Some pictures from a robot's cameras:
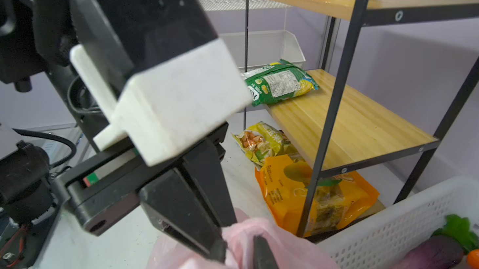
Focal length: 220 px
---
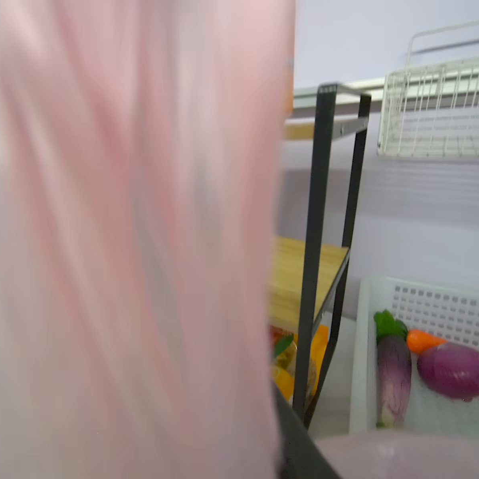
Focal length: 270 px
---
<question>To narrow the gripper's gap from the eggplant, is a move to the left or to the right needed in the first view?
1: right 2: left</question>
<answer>1</answer>
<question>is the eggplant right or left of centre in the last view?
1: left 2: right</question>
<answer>2</answer>
